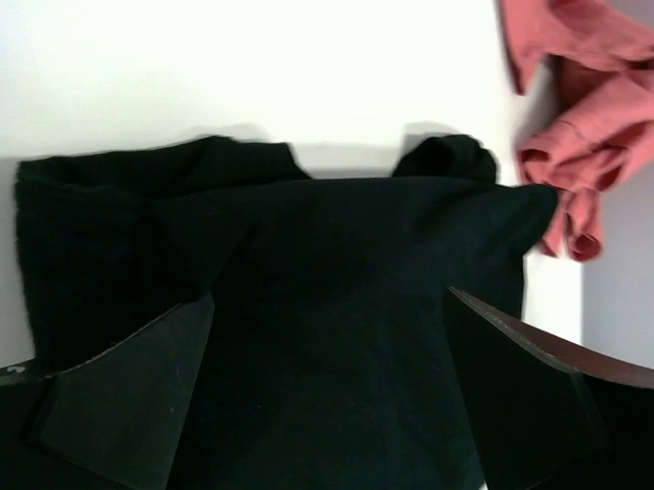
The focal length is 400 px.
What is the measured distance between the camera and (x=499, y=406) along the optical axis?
0.333 feet

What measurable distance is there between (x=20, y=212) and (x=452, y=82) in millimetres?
279

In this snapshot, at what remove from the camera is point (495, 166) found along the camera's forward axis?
301 mm

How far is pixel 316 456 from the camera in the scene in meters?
0.170

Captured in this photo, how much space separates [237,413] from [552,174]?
1.427ft

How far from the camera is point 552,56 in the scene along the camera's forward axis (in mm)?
442

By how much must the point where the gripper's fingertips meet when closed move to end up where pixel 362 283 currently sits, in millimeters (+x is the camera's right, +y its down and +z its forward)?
(17, -3, 34)

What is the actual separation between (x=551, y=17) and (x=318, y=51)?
33.4 cm

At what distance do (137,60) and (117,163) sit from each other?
39 mm

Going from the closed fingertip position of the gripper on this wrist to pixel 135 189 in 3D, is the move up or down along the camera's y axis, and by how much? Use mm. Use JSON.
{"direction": "up", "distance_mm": 38}

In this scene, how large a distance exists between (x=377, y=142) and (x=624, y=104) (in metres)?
0.335

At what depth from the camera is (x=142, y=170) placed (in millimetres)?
133

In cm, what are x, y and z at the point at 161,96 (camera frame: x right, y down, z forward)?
(-6.1, -5.6, 14.5)

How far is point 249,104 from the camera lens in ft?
0.562

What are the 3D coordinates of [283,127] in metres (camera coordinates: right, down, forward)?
(-0.021, -0.057, 0.185)

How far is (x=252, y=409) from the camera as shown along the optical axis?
15.0cm

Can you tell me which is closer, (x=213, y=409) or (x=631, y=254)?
(x=213, y=409)

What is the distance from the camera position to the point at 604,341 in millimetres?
691

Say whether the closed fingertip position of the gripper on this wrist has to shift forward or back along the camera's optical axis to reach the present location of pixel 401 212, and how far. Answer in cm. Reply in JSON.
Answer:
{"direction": "forward", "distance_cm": 4.8}

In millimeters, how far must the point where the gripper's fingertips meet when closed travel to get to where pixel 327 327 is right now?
28

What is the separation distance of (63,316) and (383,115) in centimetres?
19.2

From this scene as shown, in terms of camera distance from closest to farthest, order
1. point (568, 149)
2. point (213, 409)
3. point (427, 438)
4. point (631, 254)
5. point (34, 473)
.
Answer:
point (34, 473), point (213, 409), point (427, 438), point (568, 149), point (631, 254)

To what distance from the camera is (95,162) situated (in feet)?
0.416

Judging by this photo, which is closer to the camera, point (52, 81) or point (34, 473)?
point (34, 473)

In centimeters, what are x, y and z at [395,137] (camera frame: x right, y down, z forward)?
(4.2, -7.0, 24.7)

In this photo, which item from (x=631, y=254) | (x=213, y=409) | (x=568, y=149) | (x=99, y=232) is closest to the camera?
(x=99, y=232)

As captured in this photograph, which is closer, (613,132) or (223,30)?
(223,30)
